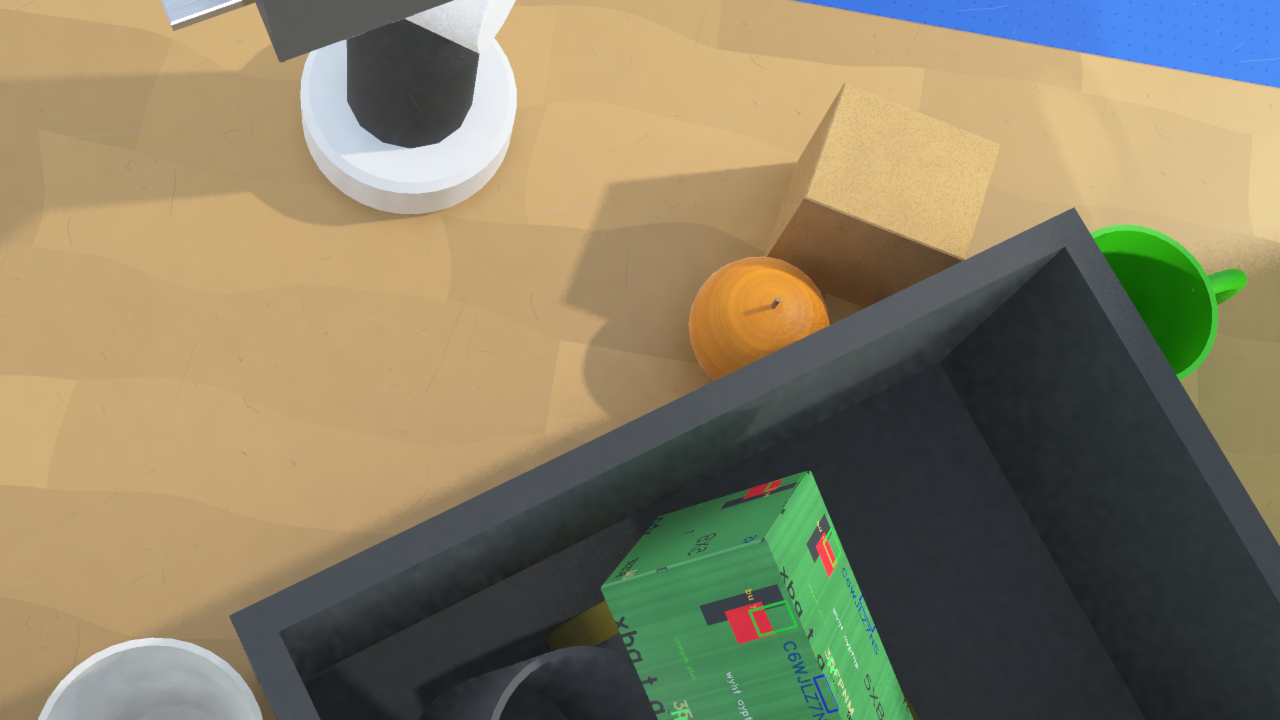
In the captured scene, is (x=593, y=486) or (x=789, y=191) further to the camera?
(x=789, y=191)

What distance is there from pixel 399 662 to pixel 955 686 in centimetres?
26.4

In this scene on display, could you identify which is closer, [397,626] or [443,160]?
[397,626]

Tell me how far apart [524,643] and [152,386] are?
0.213m

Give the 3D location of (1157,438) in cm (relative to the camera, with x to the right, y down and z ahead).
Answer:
(21.5, 3.3, 73.2)

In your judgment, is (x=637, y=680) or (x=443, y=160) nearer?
(x=637, y=680)

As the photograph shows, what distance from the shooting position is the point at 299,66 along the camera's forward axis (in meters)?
0.888

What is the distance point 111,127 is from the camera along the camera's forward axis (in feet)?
2.833

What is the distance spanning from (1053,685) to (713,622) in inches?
10.59

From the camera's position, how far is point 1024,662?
0.853m

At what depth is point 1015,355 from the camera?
81.4 centimetres

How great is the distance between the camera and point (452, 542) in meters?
0.658

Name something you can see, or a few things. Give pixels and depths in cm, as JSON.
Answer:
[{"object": "box", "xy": [881, 198], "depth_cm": 81.1}]

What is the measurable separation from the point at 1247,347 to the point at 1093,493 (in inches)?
6.99

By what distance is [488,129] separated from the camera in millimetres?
856

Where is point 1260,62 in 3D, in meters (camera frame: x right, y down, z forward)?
(0.617, -0.296, 1.754)

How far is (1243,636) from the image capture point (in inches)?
29.06

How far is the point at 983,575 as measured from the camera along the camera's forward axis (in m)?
0.862
